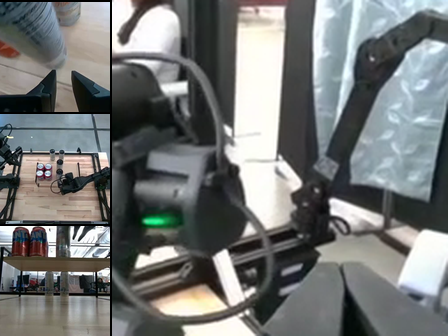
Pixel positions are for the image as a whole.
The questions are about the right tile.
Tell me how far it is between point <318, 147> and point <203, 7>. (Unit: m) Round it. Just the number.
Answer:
2.14
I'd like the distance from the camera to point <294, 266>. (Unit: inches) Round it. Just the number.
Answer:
42
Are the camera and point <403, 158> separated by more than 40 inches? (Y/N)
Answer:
Y
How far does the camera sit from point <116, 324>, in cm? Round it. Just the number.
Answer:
38
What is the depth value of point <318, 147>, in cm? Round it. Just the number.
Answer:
289
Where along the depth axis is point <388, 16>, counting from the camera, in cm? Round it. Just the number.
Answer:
234
